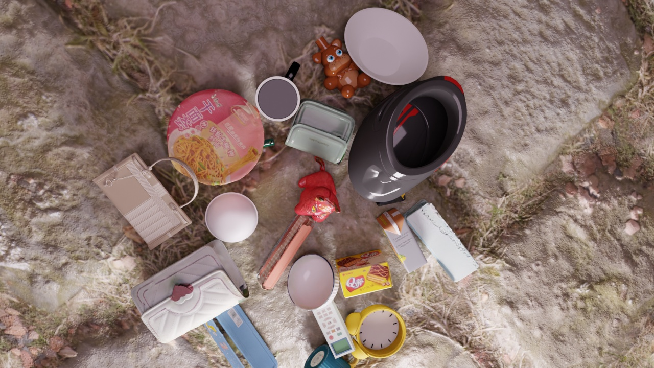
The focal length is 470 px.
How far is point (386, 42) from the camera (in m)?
0.893
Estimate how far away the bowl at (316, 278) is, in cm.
100.1
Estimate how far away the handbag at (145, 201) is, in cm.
89.1
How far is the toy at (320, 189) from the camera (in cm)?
95.1
